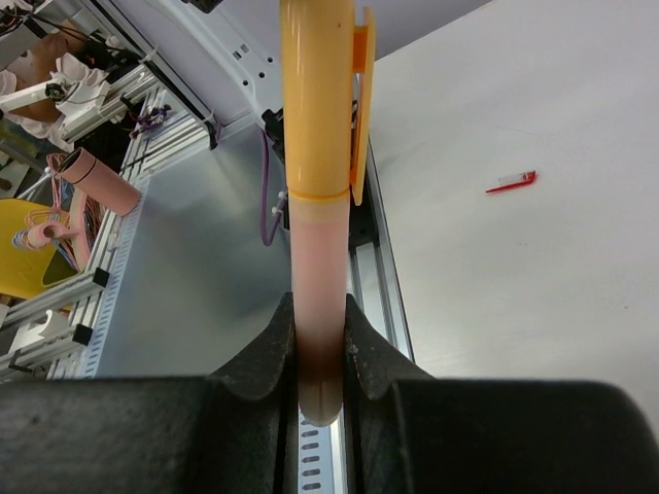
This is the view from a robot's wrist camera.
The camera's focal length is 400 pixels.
Is pixel <255, 366> less than 6 centimetres out from the lens?
A) Yes
B) No
B
Estimate how far from the lens pixel <327, 151> is.
A) 7.9 centimetres
B) 3.7 centimetres
C) 17.0 centimetres
A
What depth does the camera see pixel <303, 68> at?
A) 7.2 centimetres
B) 3.7 centimetres
A
depth of pixel <26, 394>
A) 1.8 centimetres
B) 6.3 centimetres
C) 3.4 centimetres
C
